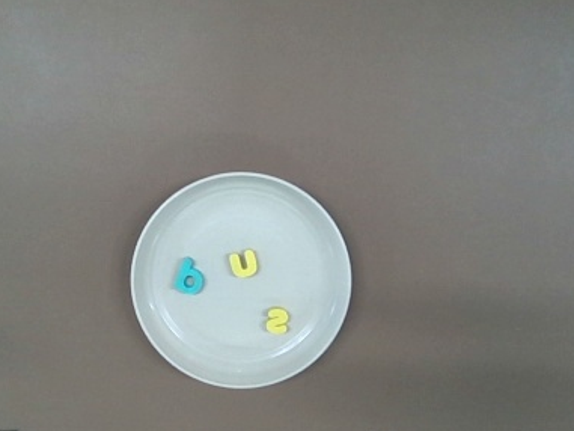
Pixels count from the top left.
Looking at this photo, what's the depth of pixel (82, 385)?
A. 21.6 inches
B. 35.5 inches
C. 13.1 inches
A
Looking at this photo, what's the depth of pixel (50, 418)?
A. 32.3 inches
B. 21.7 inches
B
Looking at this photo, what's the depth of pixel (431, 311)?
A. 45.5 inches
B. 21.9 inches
B
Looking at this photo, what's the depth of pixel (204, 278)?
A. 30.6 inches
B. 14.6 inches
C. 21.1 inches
C
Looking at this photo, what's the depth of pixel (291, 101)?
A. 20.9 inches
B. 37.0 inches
A
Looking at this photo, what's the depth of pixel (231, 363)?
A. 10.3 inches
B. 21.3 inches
B
